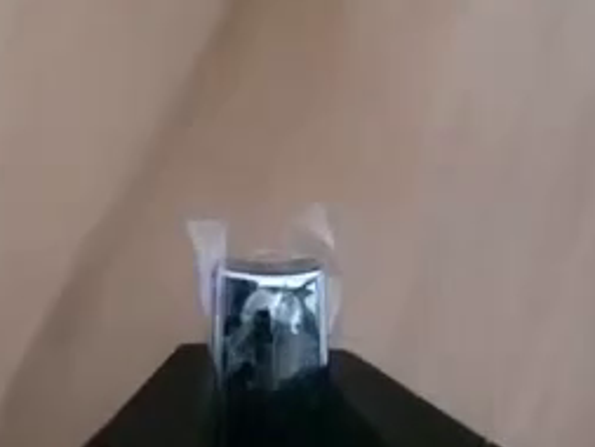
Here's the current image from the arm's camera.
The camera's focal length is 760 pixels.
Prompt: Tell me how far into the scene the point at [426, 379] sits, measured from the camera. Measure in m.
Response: 0.136

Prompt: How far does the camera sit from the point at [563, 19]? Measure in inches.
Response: 6.8

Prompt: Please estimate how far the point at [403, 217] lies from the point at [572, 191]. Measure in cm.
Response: 3.6

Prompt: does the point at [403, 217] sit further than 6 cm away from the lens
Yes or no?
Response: yes

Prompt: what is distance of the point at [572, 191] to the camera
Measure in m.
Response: 0.157

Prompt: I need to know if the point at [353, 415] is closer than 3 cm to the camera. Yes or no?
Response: no

